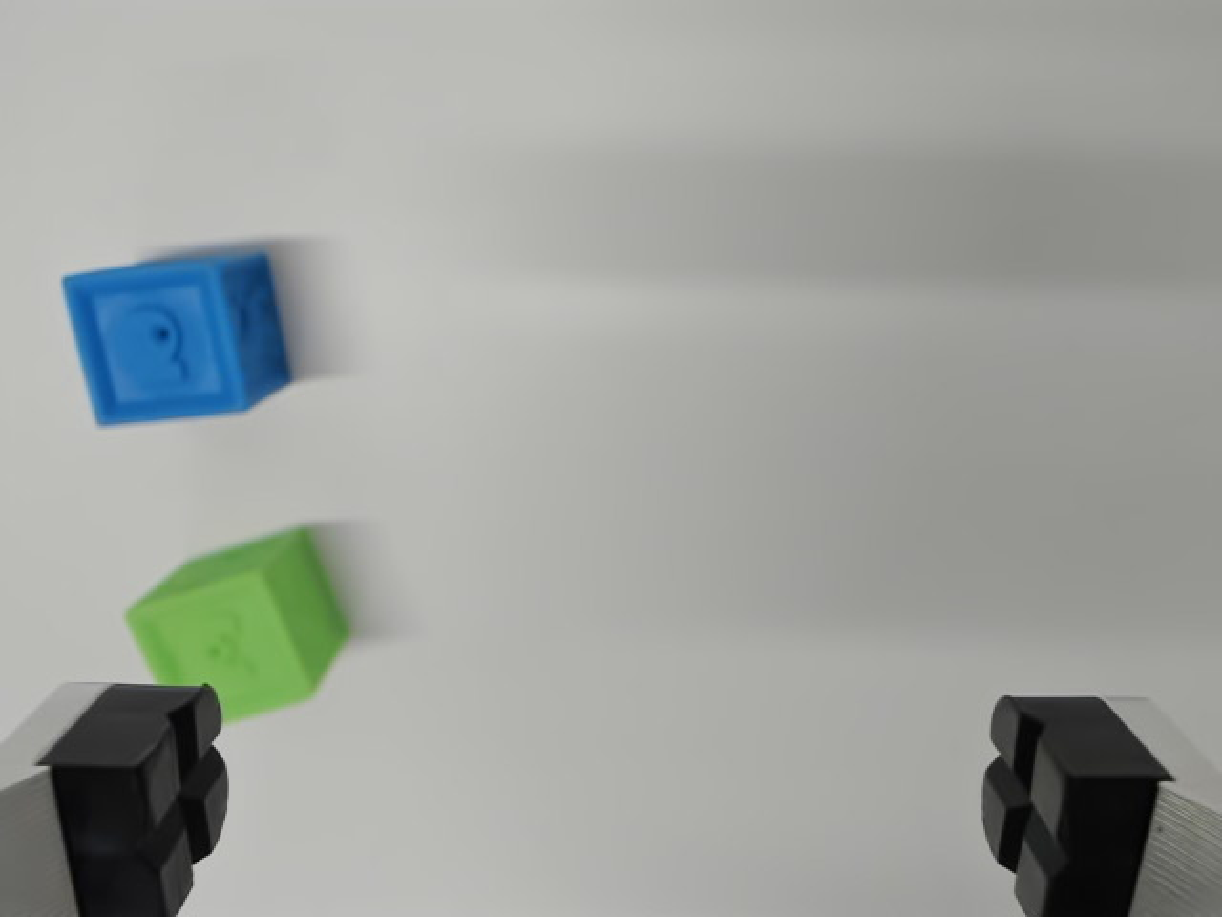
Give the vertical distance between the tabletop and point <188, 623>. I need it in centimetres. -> 5.0 cm
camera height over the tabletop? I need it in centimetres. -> 38.9 cm
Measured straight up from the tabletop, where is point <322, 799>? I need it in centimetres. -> 0.0 cm
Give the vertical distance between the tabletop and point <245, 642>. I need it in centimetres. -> 5.0 cm
